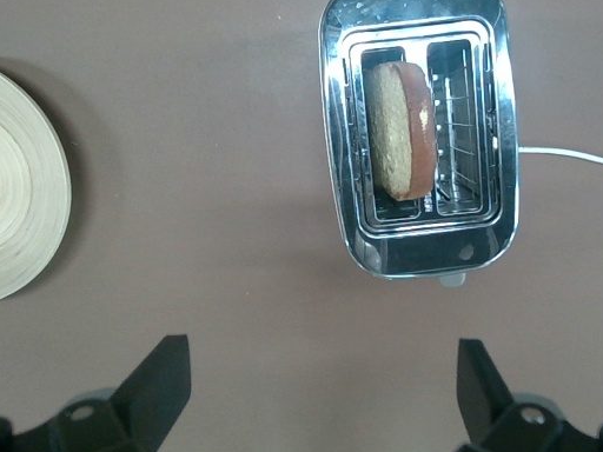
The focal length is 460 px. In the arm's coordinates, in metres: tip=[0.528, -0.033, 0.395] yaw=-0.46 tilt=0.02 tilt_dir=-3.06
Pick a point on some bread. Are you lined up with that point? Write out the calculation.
Bread: at (398, 95)
Going straight down, the gripper lands at: (347, 222)
Error right in the picture ≈ 0.041 m
Error up in the picture ≈ 0.100 m
Picture right, in the arm's axes = (cos(yaw), sin(yaw)) = (cos(-0.46), sin(-0.46)) = (0.896, -0.444)
Picture up, in the arm's axes = (-sin(yaw), cos(yaw)) = (0.444, 0.896)
Move = error right × picture right + error up × picture up = 0.041 × (0.896, -0.444) + 0.100 × (0.444, 0.896) = (0.081, 0.071) m
Target = tip + move = (0.528, -0.033) + (0.081, 0.071) = (0.609, 0.038) m
Length of the move = √(0.081² + 0.071²) = 0.108 m
Lined up (within 0.02 m)? 0.108 ≥ 0.02, so no
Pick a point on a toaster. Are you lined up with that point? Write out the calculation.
Toaster: at (435, 19)
Going straight down, the gripper lands at: (347, 222)
Error right in the picture ≈ 0.073 m
Error up in the picture ≈ 0.161 m
Picture right, in the arm's axes = (cos(yaw), sin(yaw)) = (cos(-0.46), sin(-0.46)) = (0.896, -0.444)
Picture up, in the arm's axes = (-sin(yaw), cos(yaw)) = (0.444, 0.896)
Move = error right × picture right + error up × picture up = 0.073 × (0.896, -0.444) + 0.161 × (0.444, 0.896) = (0.137, 0.112) m
Target = tip + move = (0.528, -0.033) + (0.137, 0.112) = (0.665, 0.079) m
Length of the move = √(0.137² + 0.112²) = 0.177 m
Lined up (within 0.02 m)? 0.177 ≥ 0.02, so no
